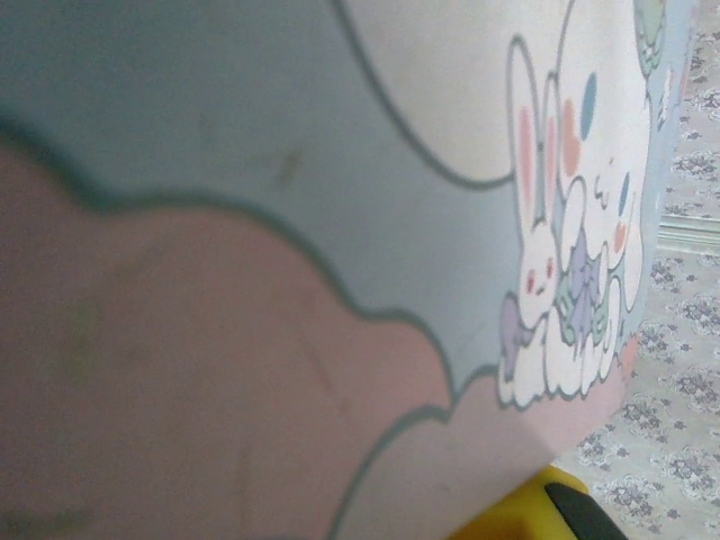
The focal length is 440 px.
<question>Camera-to-pixel (x=699, y=270) range?
(a) 117cm
(b) 337cm
(c) 198cm
(d) 69cm</question>
<answer>(d) 69cm</answer>
<question>Depth estimate for pixel (x=662, y=330), please.
(a) 37cm
(b) 67cm</question>
<answer>(b) 67cm</answer>
<question>Work out how far pixel (x=675, y=375) is from the camera's viewpoint.
(a) 39cm
(b) 64cm</question>
<answer>(b) 64cm</answer>
<question>What's the camera depth reading for pixel (x=702, y=370)?
(a) 16cm
(b) 63cm
(c) 32cm</question>
<answer>(b) 63cm</answer>
<question>what is distance of pixel (x=684, y=522) to the camera
(a) 27cm
(b) 13cm
(c) 121cm
(d) 57cm</question>
<answer>(d) 57cm</answer>
<question>Camera distance of pixel (x=612, y=477)?
(a) 626cm
(b) 61cm
(c) 288cm
(d) 132cm</question>
<answer>(b) 61cm</answer>
